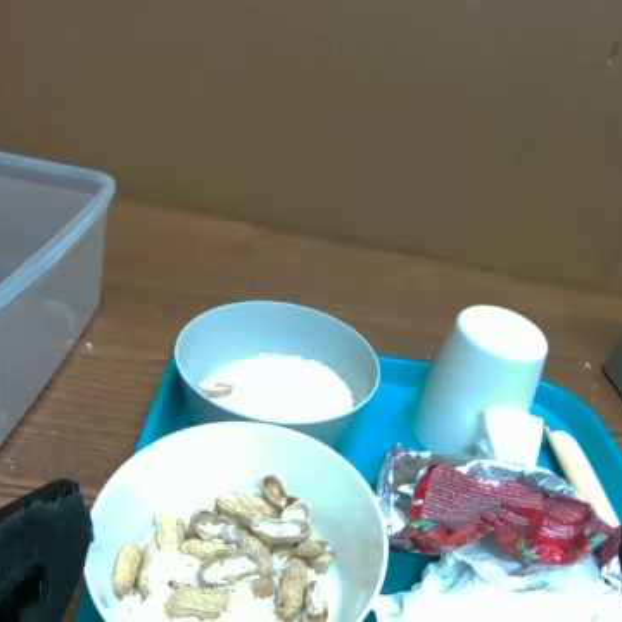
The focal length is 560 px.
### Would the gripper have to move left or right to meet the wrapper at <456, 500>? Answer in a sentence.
To bring the tool in line with the wrapper at <456, 500>, nudge it right.

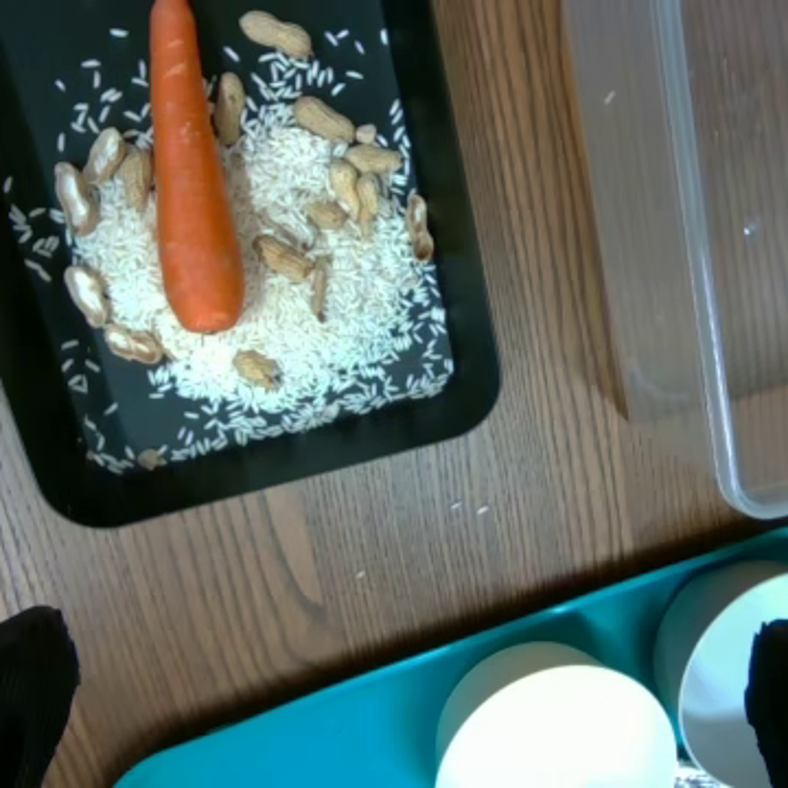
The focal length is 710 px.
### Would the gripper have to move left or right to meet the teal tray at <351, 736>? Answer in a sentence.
To bring the tool in line with the teal tray at <351, 736>, nudge it left.

